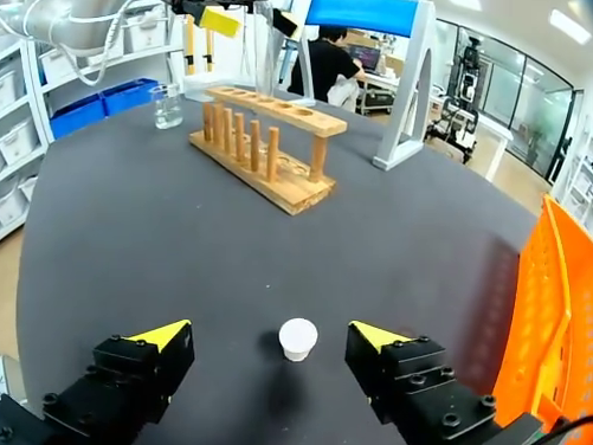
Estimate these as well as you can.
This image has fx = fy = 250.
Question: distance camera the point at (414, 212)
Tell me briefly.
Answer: Looks like 27.3 cm.

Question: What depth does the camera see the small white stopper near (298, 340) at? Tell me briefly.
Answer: Depth: 12.8 cm.

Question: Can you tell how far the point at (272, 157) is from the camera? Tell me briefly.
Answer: Roughly 24.5 cm from the viewpoint.

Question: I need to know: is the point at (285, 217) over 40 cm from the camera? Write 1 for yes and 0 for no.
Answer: 0

